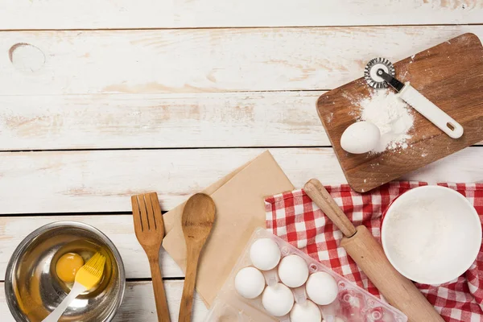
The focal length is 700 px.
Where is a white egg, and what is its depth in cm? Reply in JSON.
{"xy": [361, 138], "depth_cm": 96.1}
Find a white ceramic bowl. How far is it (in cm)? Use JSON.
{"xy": [431, 234], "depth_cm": 100.3}
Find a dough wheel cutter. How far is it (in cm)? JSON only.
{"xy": [410, 95], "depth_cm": 100.0}
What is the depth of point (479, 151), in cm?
103.2
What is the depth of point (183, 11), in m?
1.04
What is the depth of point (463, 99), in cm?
101.1
